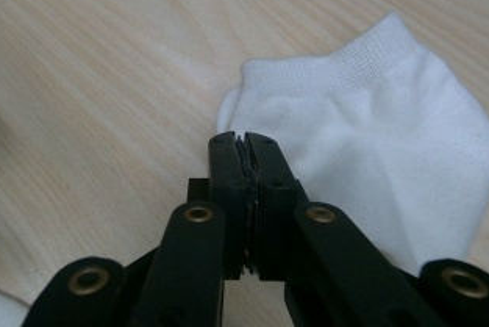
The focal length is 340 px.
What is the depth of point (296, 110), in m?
0.116
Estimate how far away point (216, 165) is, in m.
0.083
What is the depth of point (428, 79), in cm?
13.2
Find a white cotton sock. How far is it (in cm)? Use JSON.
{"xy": [396, 147], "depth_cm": 10.8}
